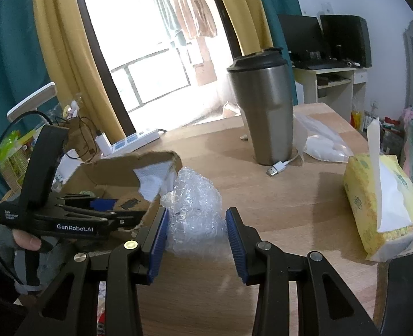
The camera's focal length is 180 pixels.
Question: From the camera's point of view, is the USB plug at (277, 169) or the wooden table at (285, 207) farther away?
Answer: That's the USB plug.

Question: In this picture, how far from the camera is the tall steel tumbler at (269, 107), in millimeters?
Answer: The camera is 208 millimeters from the tall steel tumbler at (269, 107).

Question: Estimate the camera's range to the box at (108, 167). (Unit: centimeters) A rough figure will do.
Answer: About 31 centimeters.

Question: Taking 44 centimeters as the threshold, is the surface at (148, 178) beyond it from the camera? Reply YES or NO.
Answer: NO

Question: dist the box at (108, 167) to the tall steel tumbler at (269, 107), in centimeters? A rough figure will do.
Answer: The distance is about 30 centimeters.

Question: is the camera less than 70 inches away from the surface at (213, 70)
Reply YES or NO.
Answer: NO

